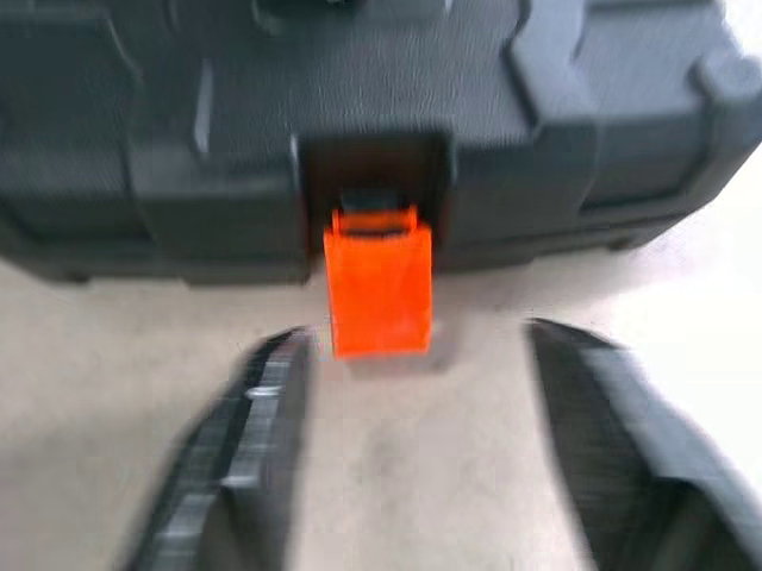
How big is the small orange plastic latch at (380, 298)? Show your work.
Actual size ≈ 4.0 cm
Opposite edges: (376, 213), (383, 352)
Size in pixels = √((383 − 376)² + (352 − 213)²) = 139 px
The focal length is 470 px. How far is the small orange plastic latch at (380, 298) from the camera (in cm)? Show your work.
Distance = focal length × actual size ÷ size in pixels = 470 × 4.0 ÷ 139 = 13.5 cm
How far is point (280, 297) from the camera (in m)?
0.151
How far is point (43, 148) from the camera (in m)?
0.109
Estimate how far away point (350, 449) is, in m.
0.130
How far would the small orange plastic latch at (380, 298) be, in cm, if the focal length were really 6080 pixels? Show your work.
Distance = focal length × actual size ÷ size in pixels = 6080 × 4.0 ÷ 139 = 175.0 cm
